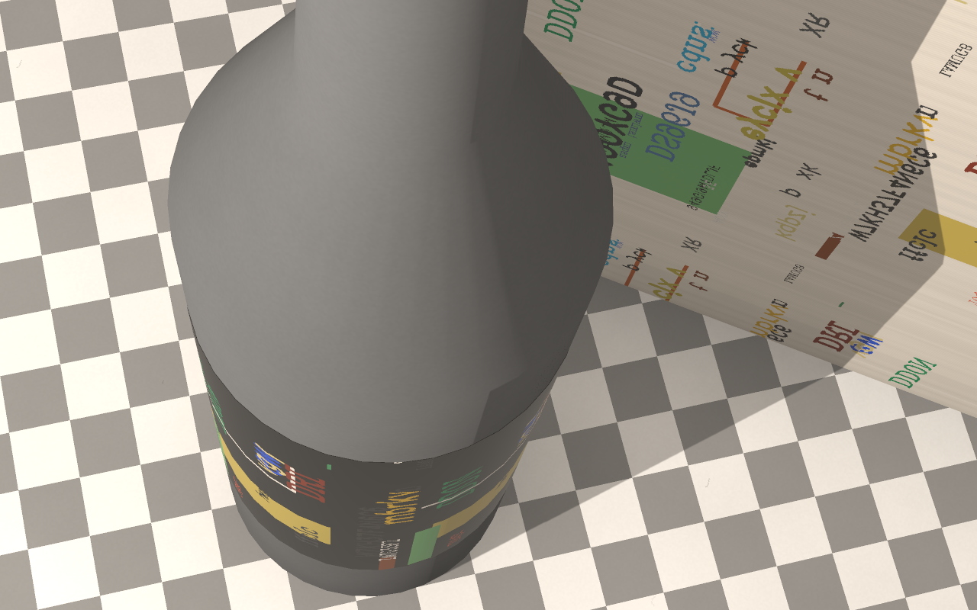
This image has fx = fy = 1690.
So is point (759, 155) further from the camera than 60 cm, would you say?
A: No B: Yes

A

For point (323, 530) and point (433, 30), which is farther from the camera?
A: point (323, 530) B: point (433, 30)

A

Estimate depth: point (755, 150).
A: 17.7 cm B: 8.1 cm C: 38.7 cm

C

